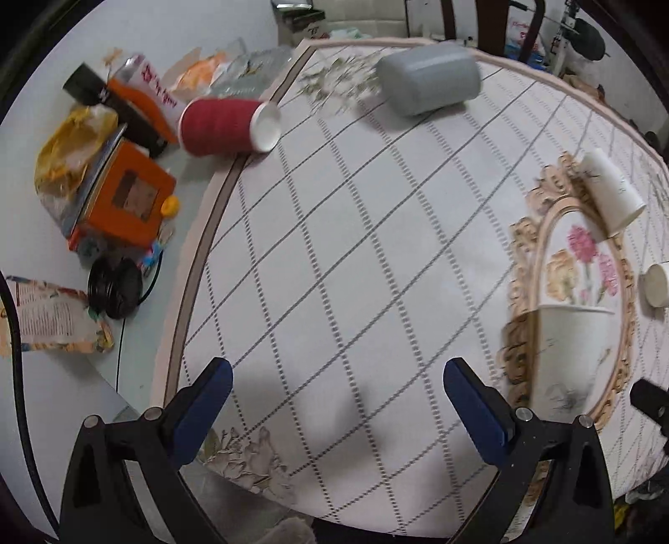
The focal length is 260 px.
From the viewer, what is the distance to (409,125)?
248 millimetres

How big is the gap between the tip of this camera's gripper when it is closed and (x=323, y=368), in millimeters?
88

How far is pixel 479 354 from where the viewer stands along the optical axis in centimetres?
18.5

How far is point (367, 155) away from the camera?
248 mm

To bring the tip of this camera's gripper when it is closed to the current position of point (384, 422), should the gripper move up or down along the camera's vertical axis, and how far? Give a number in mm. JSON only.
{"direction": "down", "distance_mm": 80}

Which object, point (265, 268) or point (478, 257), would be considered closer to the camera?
point (478, 257)

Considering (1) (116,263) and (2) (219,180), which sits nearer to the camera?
(2) (219,180)

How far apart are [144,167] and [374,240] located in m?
0.31

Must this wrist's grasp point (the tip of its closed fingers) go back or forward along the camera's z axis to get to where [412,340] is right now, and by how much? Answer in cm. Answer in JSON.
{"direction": "forward", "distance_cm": 7.0}

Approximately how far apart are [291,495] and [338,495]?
0.05m

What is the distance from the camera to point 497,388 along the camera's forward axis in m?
0.17

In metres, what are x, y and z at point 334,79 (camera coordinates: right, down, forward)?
(-0.003, -0.304, 0.294)

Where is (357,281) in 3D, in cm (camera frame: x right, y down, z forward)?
(1.9, -0.2, 22.1)

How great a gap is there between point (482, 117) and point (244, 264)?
0.33 m

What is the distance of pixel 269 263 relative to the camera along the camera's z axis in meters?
0.24

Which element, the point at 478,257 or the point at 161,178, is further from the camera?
the point at 161,178

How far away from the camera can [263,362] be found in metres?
0.22

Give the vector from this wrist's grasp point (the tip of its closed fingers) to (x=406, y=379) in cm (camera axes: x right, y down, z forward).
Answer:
(5.8, 4.3, 6.3)

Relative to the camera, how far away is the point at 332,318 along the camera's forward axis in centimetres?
21.8

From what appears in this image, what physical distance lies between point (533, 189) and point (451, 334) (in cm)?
18.5

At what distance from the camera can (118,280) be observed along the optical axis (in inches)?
11.19

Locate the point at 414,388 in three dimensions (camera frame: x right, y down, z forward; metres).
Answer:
(0.064, 0.086, 0.191)

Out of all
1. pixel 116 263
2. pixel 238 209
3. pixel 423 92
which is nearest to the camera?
pixel 423 92

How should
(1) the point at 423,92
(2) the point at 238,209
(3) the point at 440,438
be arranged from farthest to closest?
(2) the point at 238,209 → (1) the point at 423,92 → (3) the point at 440,438

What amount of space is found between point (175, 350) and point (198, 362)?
3.9cm

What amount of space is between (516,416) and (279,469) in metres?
0.22

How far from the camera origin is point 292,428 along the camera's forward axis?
0.20 meters
